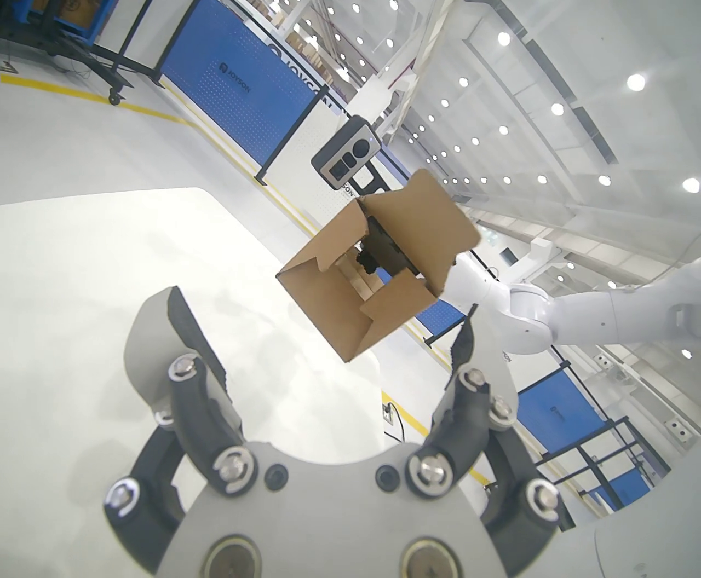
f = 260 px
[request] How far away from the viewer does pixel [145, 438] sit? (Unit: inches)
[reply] 8.3 in
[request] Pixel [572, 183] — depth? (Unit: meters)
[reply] 4.273 m
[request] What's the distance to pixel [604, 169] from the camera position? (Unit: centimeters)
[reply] 359.7 cm
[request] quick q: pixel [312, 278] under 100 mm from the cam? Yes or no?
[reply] no
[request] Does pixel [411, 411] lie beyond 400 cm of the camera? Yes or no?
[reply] no
